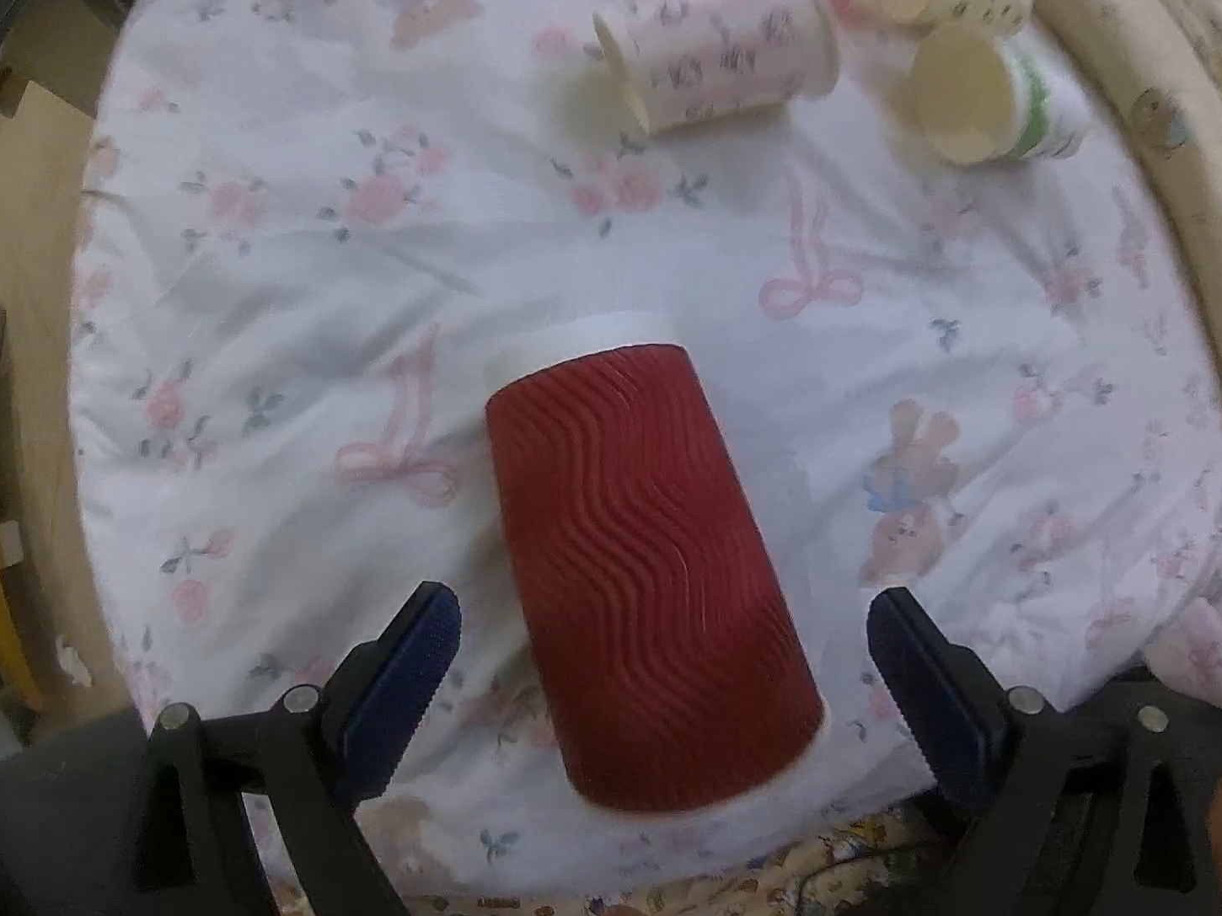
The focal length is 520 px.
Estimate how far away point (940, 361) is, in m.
0.201
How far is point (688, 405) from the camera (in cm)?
13.8
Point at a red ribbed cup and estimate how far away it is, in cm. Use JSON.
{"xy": [643, 564], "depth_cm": 12.2}
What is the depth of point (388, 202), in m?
0.155
